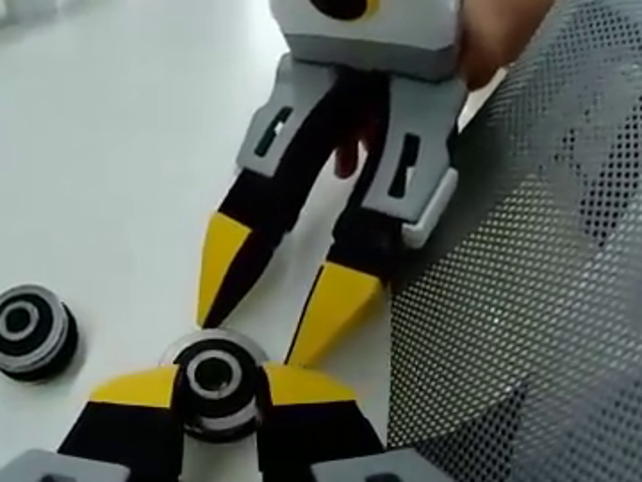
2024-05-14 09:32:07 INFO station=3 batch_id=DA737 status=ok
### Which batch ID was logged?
The logged batch ID is DA737.

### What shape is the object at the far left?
Round, like a short cylinder

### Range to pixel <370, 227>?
13.4 centimeters

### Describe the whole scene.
Two round black and silver parts rest on a white surface, one at the left and one between the yellow-tipped jaws at the bottom. A second gripper, grey and black with yellow tips, reaches in from the top with a hand behind it. A dark mesh panel fills the right side.

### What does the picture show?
A hand-held gripper with yellow-tipped fingers reaches toward a round black and silver part that another pair of yellow-tipped fingers is positioned around.

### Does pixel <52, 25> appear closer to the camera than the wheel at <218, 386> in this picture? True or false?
False

